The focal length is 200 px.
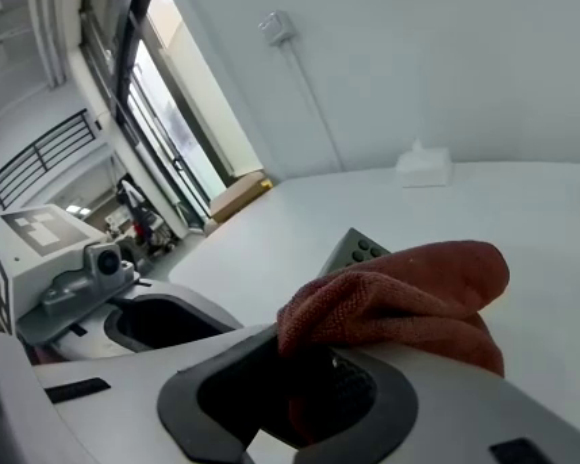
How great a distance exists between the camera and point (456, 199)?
0.962 ft

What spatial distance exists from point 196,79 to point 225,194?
1.09 metres

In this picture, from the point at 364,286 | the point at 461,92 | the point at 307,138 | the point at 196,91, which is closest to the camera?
the point at 364,286

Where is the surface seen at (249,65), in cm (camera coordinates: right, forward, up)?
(-14.7, 59.8, 59.5)

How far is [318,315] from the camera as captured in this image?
3.30 inches

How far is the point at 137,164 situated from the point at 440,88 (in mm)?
4418

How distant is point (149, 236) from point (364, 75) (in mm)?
4072

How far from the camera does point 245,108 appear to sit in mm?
734

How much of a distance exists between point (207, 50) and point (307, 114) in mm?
519

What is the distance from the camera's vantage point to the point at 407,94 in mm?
400

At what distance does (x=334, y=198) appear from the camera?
51.4 centimetres

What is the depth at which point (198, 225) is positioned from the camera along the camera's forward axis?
3252 mm

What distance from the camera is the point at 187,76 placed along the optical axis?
127.3 centimetres

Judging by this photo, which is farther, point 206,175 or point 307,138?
point 206,175

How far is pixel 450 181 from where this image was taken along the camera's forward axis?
13.04 inches

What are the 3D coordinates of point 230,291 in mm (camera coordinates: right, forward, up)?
(-123, 405, -123)

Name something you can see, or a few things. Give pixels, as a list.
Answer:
- cloth (406,295)

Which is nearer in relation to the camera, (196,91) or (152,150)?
(196,91)
